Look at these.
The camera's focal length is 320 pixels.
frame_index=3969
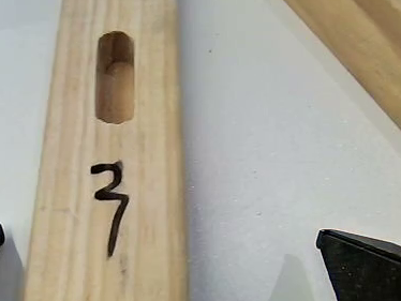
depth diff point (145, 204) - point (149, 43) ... -2.2cm.
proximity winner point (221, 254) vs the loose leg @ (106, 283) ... The loose leg @ (106, 283).
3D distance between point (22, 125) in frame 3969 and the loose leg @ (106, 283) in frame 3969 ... 6.8cm.
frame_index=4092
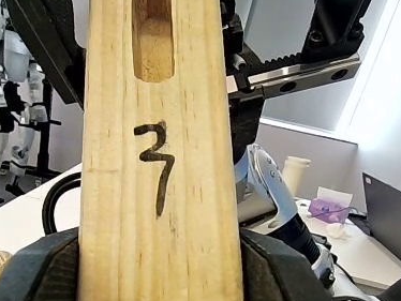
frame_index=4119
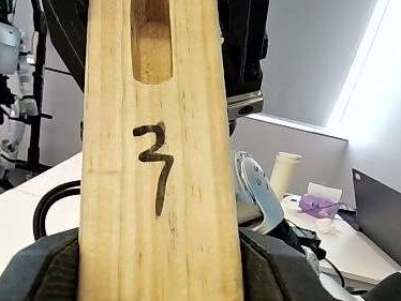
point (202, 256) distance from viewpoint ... 7.8cm.
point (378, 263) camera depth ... 88.3cm.
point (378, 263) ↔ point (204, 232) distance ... 97.3cm.
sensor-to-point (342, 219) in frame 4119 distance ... 115.9cm.
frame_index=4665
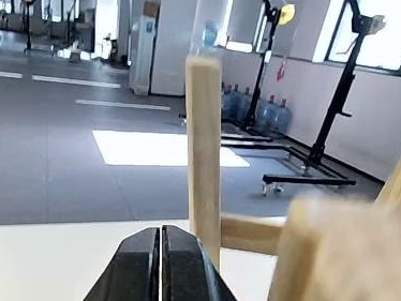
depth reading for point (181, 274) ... 6.8cm.
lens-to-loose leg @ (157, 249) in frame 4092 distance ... 7.8cm.
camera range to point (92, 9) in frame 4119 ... 11.3cm.
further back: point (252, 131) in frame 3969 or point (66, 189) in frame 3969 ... Point (252, 131) in frame 3969.
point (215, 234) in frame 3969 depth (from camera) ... 10.2cm.
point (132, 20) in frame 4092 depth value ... 10.8cm.
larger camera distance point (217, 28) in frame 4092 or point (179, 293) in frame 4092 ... Point (217, 28) in frame 4092.
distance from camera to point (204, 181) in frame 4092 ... 8.7cm.
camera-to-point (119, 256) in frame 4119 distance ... 7.7cm.
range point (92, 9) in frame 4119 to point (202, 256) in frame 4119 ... 8.8cm.
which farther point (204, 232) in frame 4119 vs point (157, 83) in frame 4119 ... Point (157, 83) in frame 4119.
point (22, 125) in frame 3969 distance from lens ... 11.0cm.
